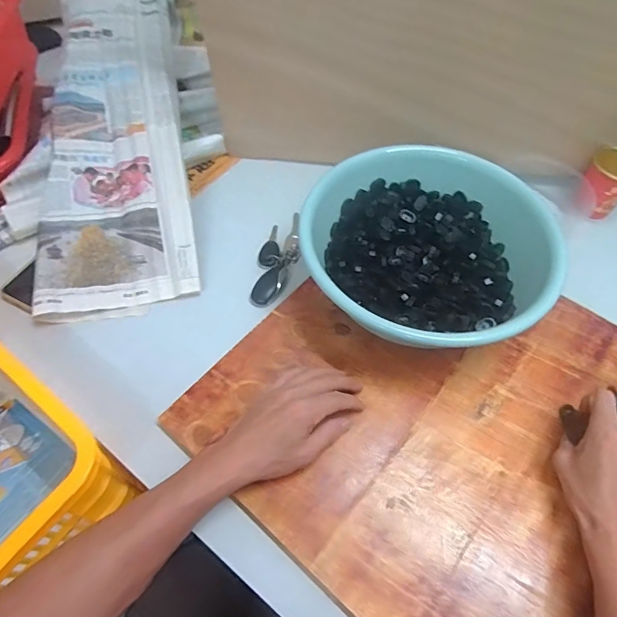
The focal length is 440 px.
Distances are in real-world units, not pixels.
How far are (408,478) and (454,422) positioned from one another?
3.28 inches

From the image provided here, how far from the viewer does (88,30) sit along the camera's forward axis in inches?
27.43

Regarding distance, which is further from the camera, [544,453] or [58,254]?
[58,254]

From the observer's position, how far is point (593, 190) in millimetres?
635

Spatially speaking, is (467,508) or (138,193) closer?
(467,508)

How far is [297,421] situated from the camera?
0.434 metres

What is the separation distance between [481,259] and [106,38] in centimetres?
67.6

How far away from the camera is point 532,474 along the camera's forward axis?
17.97 inches

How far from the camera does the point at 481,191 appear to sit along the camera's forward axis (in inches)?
23.95

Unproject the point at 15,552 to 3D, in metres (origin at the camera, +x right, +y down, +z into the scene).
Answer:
(-0.251, 0.209, 0.378)

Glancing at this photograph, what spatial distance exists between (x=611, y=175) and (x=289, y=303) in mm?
487

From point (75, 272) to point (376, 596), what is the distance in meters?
0.517

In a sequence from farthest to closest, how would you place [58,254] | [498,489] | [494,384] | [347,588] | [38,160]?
[38,160] → [58,254] → [494,384] → [498,489] → [347,588]

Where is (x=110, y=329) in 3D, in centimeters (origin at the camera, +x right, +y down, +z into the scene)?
(-25.6, 2.8, 57.0)

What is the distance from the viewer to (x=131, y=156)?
0.643 meters

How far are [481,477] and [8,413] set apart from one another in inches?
26.68

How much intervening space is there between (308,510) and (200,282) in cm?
32.0

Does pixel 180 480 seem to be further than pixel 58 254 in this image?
No

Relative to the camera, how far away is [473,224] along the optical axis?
60.5 centimetres

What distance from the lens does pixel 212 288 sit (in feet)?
1.956

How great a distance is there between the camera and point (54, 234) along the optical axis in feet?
1.950

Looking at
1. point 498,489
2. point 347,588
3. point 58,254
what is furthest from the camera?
point 58,254

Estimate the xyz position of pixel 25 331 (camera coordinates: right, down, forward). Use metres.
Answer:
(-0.367, 0.030, 0.571)
